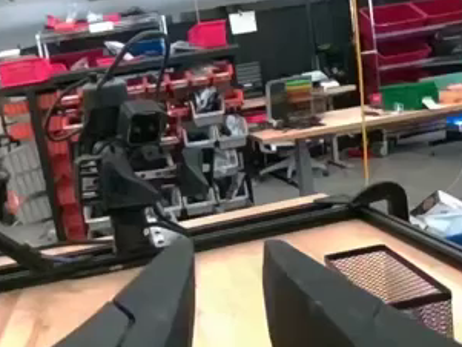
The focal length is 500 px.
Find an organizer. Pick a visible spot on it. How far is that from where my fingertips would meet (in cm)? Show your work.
Where the fingertips would meet: pixel (226, 259), depth ≈ 10.9 cm
Organizer: pixel (376, 269), depth ≈ 40.2 cm
Forward = object depth - fingertip depth = 40.2 - 10.9 = 29.3 cm
Right of the fingertips ≈ 15.1 cm
Down from the fingertips ≈ 5.9 cm
Total distance = sqrt(forward^2 + right^2 + down^2) = sqrt(29.3^2 + 15.1^2 + 5.9^2) = 33.5 cm
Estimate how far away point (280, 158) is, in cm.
426.8
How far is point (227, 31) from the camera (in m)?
2.422
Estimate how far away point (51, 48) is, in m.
3.677
